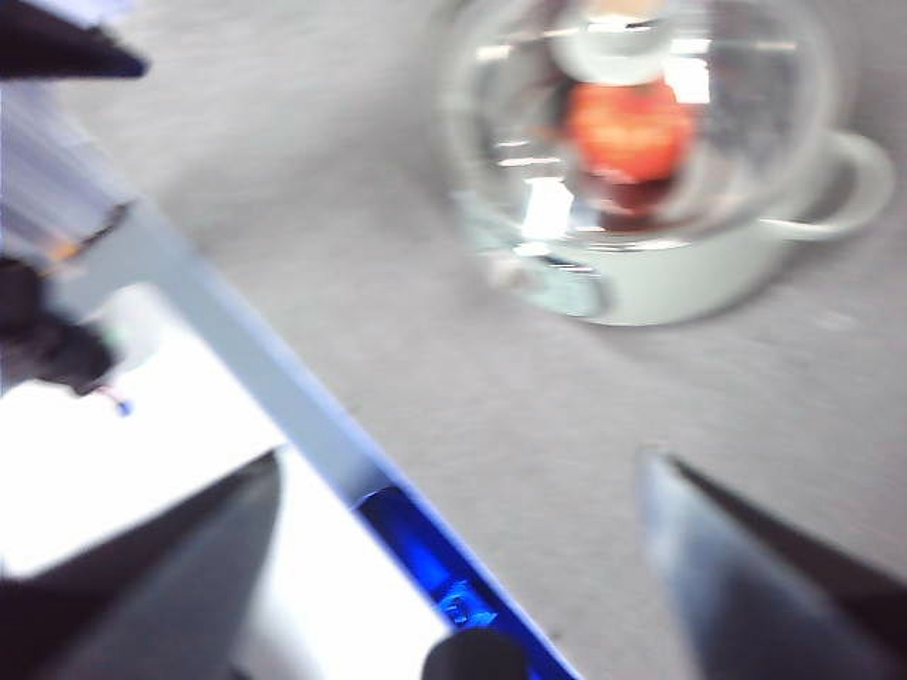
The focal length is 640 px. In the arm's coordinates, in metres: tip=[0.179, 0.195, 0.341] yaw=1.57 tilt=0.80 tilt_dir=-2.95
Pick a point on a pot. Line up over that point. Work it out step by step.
Pot: pixel (680, 271)
Spot straight below the gripper: (550, 568)
Offset right in the image: about 0.088 m
Offset up in the image: about 0.156 m
Image right, in the arm's axes = (cos(yaw), sin(yaw)) = (cos(1.57), sin(1.57)) = (0.001, 1.000)
Image up, in the arm's axes = (-sin(yaw), cos(yaw)) = (-1.000, 0.001)
Move = offset right * image right + offset up * image up = 0.088 * (0.001, 1.000) + 0.156 * (-1.000, 0.001) = (-0.156, 0.088) m
Target = tip + move = (0.179, 0.195) + (-0.156, 0.088) = (0.023, 0.283) m
Distance to move = sqrt((-0.156)^2 + 0.088^2) = 0.179 m
Lined up before the move (within 0.02 m)? 0.179 >= 0.02, so no
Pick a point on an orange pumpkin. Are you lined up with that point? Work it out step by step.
Orange pumpkin: pixel (627, 126)
Spot straight below the gripper: (550, 568)
Offset right in the image: about 0.066 m
Offset up in the image: about 0.261 m
Image right, in the arm's axes = (cos(yaw), sin(yaw)) = (cos(1.57), sin(1.57)) = (0.001, 1.000)
Image up, in the arm's axes = (-sin(yaw), cos(yaw)) = (-1.000, 0.001)
Move = offset right * image right + offset up * image up = 0.066 * (0.001, 1.000) + 0.261 * (-1.000, 0.001) = (-0.261, 0.066) m
Target = tip + move = (0.179, 0.195) + (-0.261, 0.066) = (-0.082, 0.261) m
Distance to move = sqrt((-0.261)^2 + 0.066^2) = 0.269 m
Lined up (within 0.02 m)? 0.269 >= 0.02, so no
